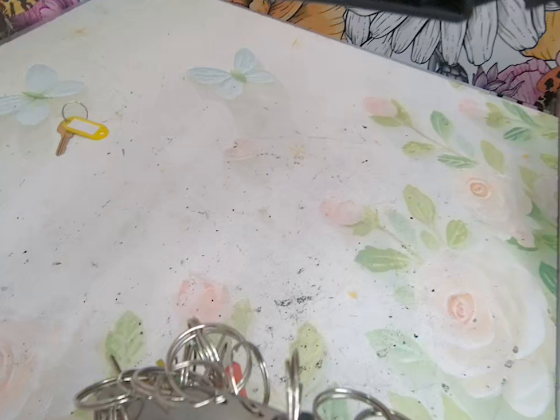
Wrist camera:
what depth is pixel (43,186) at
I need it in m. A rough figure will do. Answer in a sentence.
The z-distance from the camera to pixel (43,186) is 0.38 metres.

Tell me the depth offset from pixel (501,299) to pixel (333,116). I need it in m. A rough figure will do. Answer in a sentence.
The extra depth of pixel (333,116) over pixel (501,299) is 0.15 metres.

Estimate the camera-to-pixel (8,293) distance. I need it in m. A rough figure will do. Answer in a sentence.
Pixel (8,293) appears at a camera distance of 0.31 metres.

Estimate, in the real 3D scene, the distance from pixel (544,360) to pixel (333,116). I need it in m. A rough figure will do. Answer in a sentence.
Pixel (544,360) and pixel (333,116) sit about 0.33 metres from each other.

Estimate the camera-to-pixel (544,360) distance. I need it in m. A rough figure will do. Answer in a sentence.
The estimated depth of pixel (544,360) from the camera is 0.31 metres.

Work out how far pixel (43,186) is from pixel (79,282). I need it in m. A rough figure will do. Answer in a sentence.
From pixel (43,186) to pixel (79,282) it is 0.12 metres.

